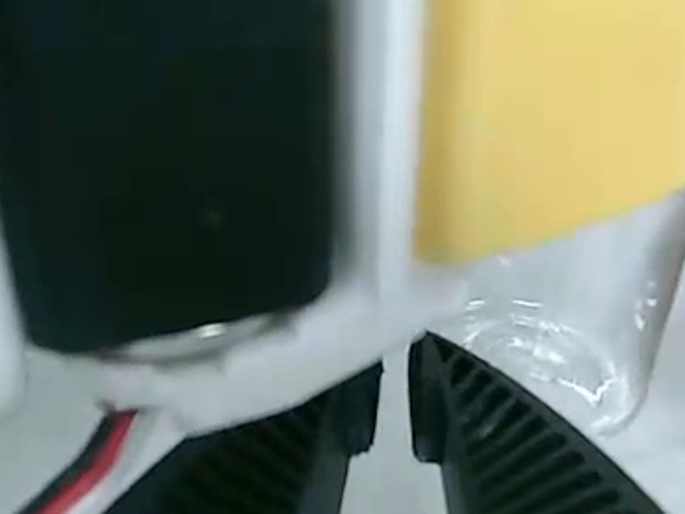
lens-to-pixel (x=242, y=446) distance ... 10.7 cm
measured depth of pixel (x=34, y=427) ... 26.0 cm
line length pixel (x=34, y=427) to pixel (x=529, y=451) ... 19.5 cm
pixel (x=630, y=360) depth estimate ... 25.5 cm
pixel (x=97, y=153) or pixel (x=529, y=451) farther away ... pixel (x=529, y=451)
further back: pixel (x=500, y=490) or pixel (x=431, y=487) ... pixel (x=431, y=487)
